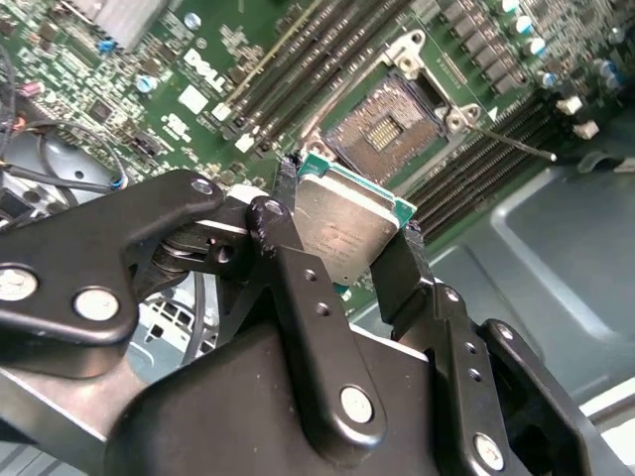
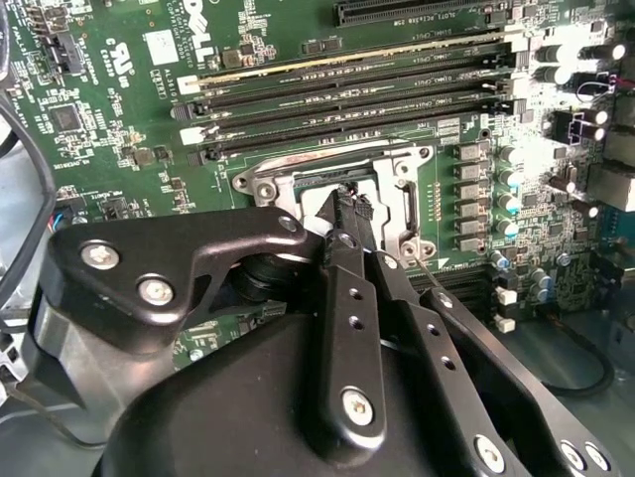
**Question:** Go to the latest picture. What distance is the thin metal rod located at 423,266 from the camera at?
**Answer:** Approx. 0.221 m.

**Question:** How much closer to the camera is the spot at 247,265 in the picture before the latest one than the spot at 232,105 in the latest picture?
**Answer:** 0.069 m.

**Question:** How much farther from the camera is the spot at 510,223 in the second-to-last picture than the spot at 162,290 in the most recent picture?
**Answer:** 0.181 m.

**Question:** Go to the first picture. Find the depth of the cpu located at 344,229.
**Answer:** Approx. 0.148 m.

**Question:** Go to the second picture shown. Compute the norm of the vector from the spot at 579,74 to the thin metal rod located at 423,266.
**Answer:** Approx. 0.121 m.

